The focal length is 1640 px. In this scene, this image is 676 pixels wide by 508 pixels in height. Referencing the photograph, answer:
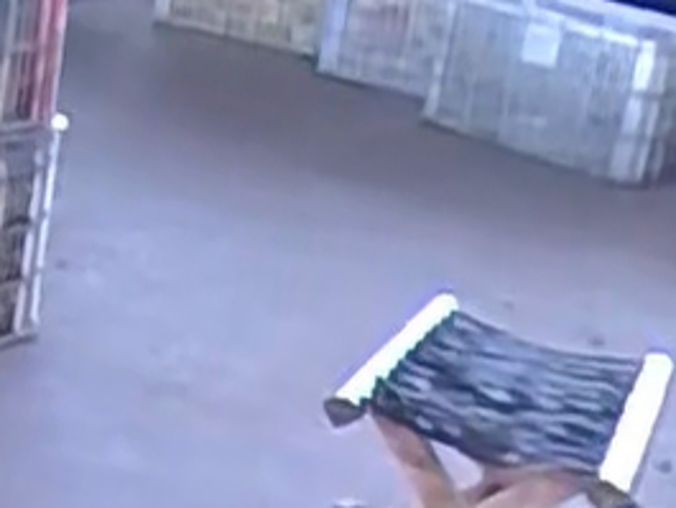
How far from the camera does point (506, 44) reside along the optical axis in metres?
2.786

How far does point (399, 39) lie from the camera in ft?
9.564

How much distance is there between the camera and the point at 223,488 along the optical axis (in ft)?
5.346

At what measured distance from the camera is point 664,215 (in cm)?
288.9

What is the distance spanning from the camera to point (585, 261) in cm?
261.0

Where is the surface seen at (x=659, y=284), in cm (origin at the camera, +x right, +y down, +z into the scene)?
(50.5, 4.8, 267.0)

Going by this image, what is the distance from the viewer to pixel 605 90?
9.651 feet

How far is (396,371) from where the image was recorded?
1396 millimetres

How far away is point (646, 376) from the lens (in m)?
1.401

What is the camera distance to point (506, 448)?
135.4 cm

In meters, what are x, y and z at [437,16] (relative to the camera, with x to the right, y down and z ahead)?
(0.172, -0.416, 2.905)

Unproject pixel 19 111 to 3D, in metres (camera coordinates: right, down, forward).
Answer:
(-0.326, -0.147, 1.654)
